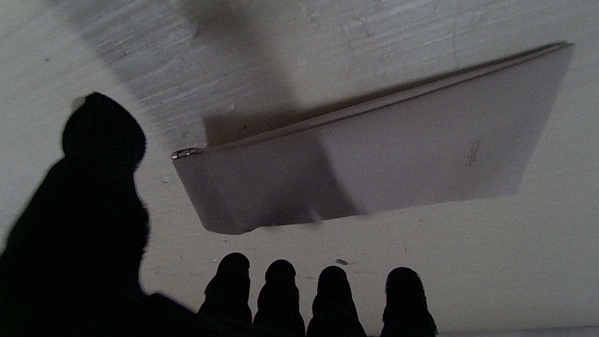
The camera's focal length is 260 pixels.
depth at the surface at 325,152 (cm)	13.0
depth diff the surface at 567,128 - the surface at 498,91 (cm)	2.0
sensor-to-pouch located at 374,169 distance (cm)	13.5
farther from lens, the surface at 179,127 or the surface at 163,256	surface at 163,256
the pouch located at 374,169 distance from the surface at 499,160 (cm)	6.2
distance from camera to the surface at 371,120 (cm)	11.8
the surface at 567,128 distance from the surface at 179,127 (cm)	20.5
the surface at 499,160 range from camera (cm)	12.9
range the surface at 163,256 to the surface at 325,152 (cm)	23.0
